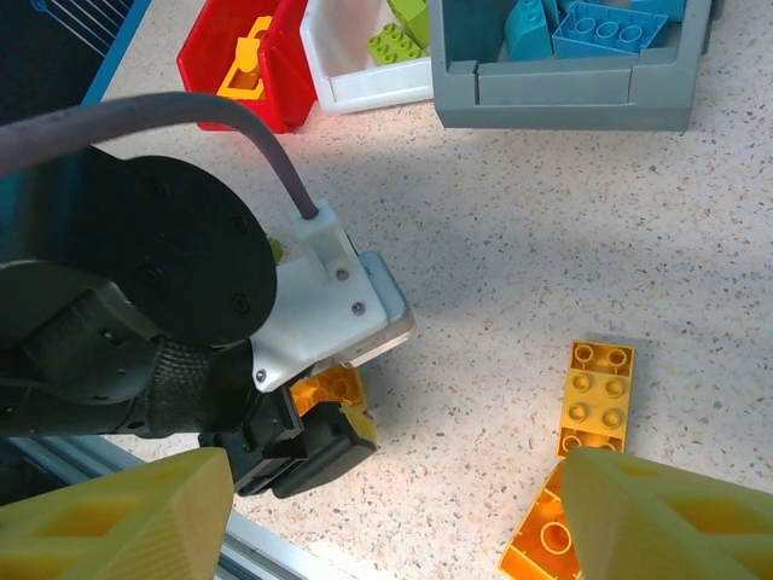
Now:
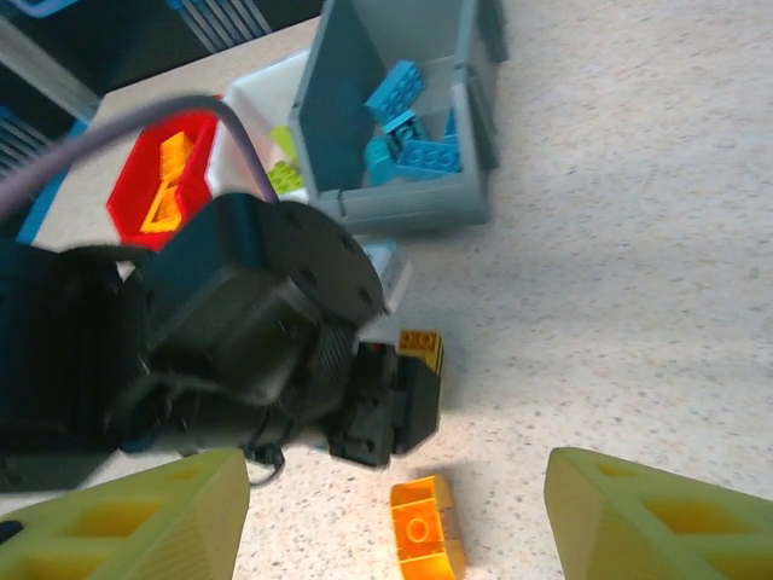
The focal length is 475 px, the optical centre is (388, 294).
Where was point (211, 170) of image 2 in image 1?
[307, 23]
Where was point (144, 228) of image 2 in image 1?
[220, 94]
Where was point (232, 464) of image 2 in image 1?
on the gripper
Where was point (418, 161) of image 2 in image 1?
[586, 33]
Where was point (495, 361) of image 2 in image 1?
[661, 323]
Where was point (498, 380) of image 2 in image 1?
[662, 348]
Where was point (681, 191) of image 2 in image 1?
out of view
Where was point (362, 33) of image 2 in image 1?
out of view
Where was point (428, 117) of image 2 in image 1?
out of view
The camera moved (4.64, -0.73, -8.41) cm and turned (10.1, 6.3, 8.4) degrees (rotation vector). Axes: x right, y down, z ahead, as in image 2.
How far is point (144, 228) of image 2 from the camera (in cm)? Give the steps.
In image 1: (220, 94)
Lens distortion: small
Without the rotation = (220, 94) rotated by (-10.1, -6.3, -8.4) degrees = (148, 209)
Parallax in y = 209 − 228 = -19 px
Pixels from centre = 209 − 294 = -85 px
Depth = (focal length × move down − pixels from centre × move ahead) / parallax = (475 × (-0.73) − (-85) × (-8.41)) / (-19) = (-346.75 − 714.85) / (-19) = -1061.6 / (-19) = 55.9 cm
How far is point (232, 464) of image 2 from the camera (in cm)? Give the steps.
In image 1: it moves with the camera, so can't triangulate
Estimated depth ≈ 8.5 cm
